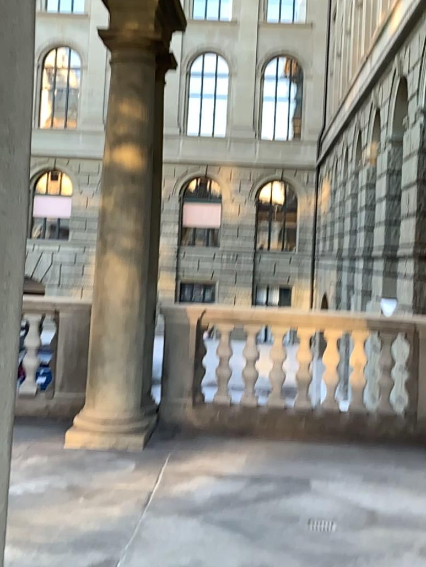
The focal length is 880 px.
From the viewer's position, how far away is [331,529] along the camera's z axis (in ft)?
15.8

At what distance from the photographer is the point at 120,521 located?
15.8 ft

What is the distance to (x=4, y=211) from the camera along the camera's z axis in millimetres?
3092

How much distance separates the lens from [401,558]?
4.39 meters

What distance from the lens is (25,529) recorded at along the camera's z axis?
180 inches

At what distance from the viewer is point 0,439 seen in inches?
126
